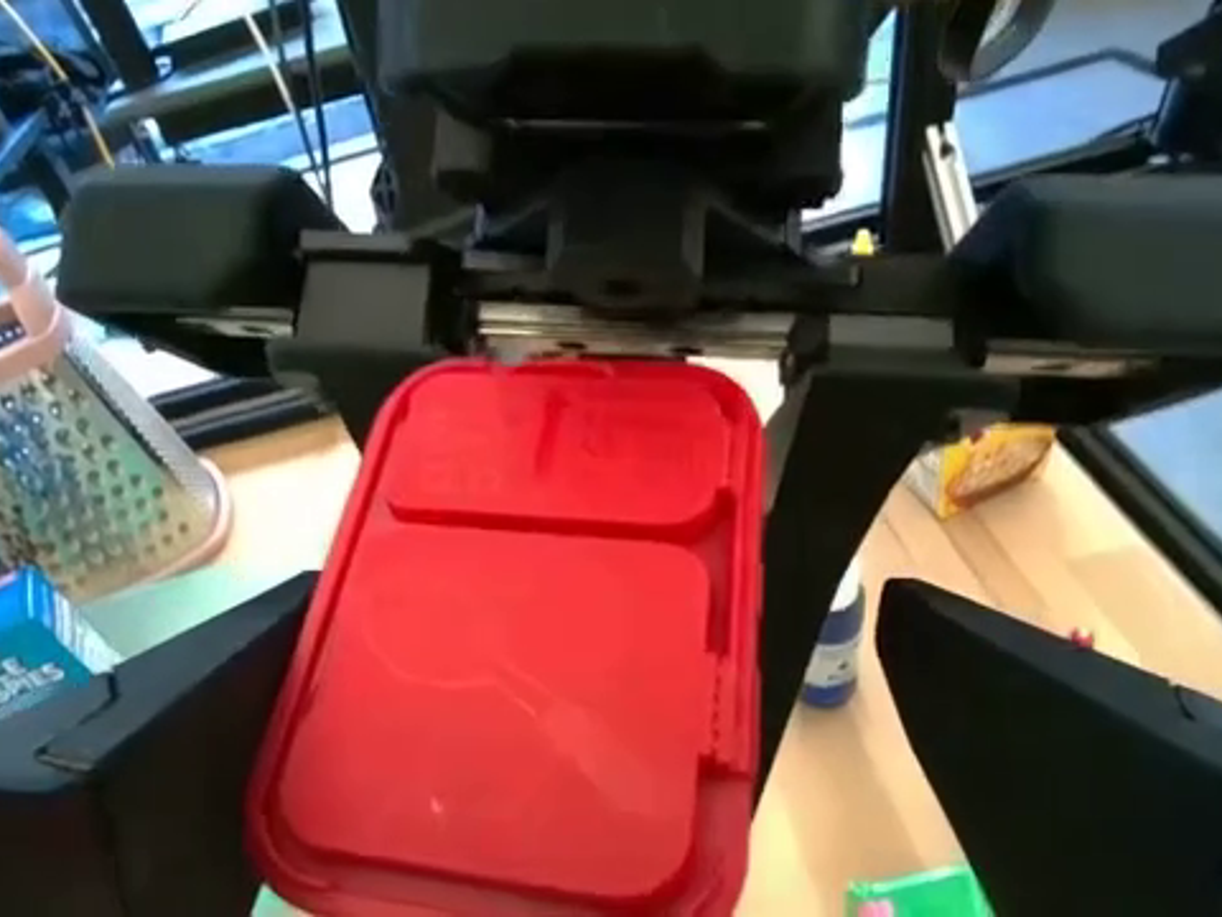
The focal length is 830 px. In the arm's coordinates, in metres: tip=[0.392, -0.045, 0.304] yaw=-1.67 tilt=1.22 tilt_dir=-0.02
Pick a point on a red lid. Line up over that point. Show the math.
Red lid: pixel (512, 742)
Where the gripper would land: (605, 610)
Error right in the image: about -0.008 m
Error up in the image: about -0.027 m
Image right, in the arm's axes = (cos(yaw), sin(yaw)) = (cos(-1.67), sin(-1.67)) = (-0.099, -0.995)
Image up, in the arm's axes = (-sin(yaw), cos(yaw)) = (0.995, -0.099)
Move = error right * image right + error up * image up = -0.008 * (-0.099, -0.995) + (-0.027) * (0.995, -0.099) = (-0.026, 0.011) m
New position = tip + move = (0.392, -0.045) + (-0.026, 0.011) = (0.366, -0.034) m
Length of the move = sqrt((-0.026)^2 + 0.011^2) = 0.028 m
Lined up before the move (within 0.02 m)? 0.028 >= 0.02, so no
